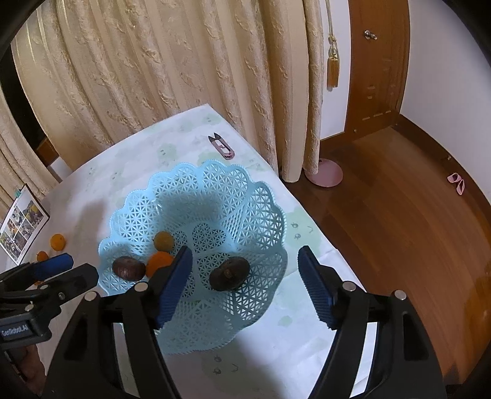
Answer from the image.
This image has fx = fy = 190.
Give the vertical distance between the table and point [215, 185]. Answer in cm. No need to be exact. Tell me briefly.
Its height is 3 centimeters.

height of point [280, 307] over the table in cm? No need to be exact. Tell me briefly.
It's 0 centimeters up.

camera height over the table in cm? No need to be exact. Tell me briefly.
It's 19 centimeters up.

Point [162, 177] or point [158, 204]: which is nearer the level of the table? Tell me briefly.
It's point [158, 204].

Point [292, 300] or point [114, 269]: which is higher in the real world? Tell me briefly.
It's point [114, 269].

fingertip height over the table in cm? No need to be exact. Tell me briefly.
The tips are 7 centimeters up.

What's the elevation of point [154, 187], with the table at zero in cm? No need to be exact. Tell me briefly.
It's 4 centimeters up.

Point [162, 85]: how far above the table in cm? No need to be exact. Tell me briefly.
Its height is 8 centimeters.

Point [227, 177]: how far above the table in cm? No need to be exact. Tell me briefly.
Its height is 4 centimeters.

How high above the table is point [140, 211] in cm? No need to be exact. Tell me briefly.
Its height is 3 centimeters.

